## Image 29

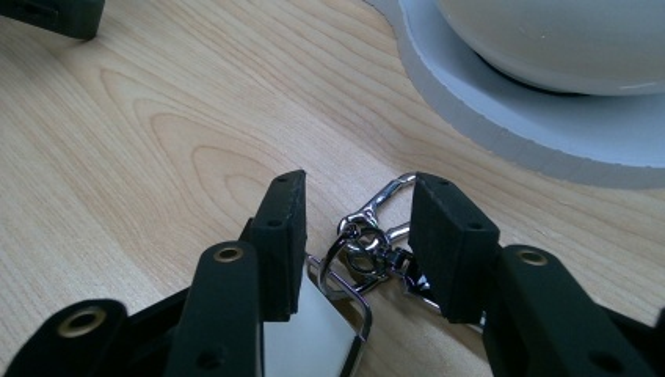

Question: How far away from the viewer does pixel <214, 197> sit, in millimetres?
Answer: around 135 mm

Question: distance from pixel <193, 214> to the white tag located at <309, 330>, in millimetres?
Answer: around 65 mm

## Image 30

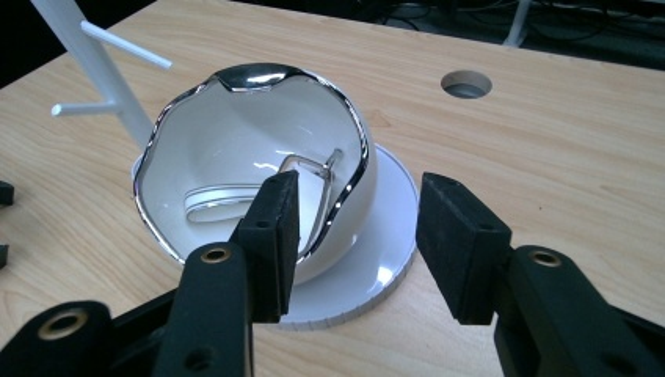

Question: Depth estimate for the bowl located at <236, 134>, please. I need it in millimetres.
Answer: around 235 mm

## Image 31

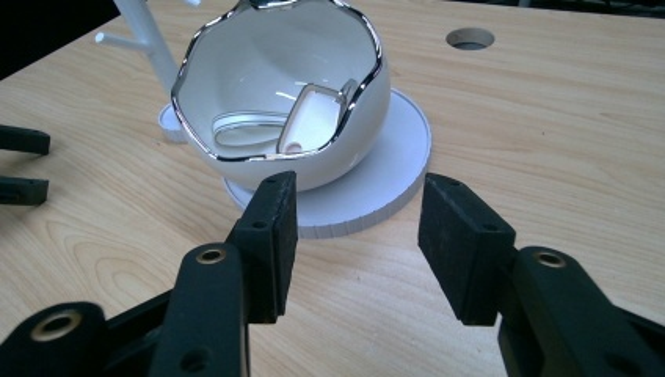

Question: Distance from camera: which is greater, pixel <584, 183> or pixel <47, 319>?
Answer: pixel <584, 183>

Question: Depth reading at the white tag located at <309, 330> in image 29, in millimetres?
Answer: around 101 mm

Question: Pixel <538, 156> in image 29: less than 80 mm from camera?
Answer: no

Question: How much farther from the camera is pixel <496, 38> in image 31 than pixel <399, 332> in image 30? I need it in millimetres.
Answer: 154 mm

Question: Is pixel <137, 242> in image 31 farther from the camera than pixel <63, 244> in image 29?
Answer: yes

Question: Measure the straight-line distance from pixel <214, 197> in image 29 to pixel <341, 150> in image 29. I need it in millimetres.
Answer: around 55 mm

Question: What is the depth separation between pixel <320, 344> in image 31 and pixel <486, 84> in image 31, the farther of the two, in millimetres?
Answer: around 126 mm

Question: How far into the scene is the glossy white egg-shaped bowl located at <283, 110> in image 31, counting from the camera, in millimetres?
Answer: around 258 mm

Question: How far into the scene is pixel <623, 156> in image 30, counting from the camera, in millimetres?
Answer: around 271 mm

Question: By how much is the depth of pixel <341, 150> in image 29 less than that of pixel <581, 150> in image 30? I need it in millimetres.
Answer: 136 mm

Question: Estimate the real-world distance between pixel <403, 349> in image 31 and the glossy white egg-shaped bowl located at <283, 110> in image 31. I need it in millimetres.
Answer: around 180 mm

